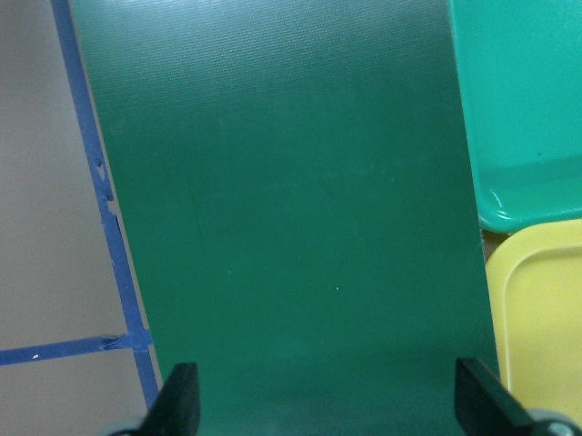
Query: From the camera's viewpoint, is pixel (567,182) closer in than pixel (326,421)? Reply YES or NO.
Result: NO
Query: If I'm looking through this camera, how far away is pixel (466,275)?
Result: approximately 17.9 cm
Query: At what distance from the camera does pixel (321,111) appear?
Result: approximately 17.3 cm
Query: ok so pixel (9,145) and pixel (495,358), which one is further away from the camera in this shot
Result: pixel (9,145)
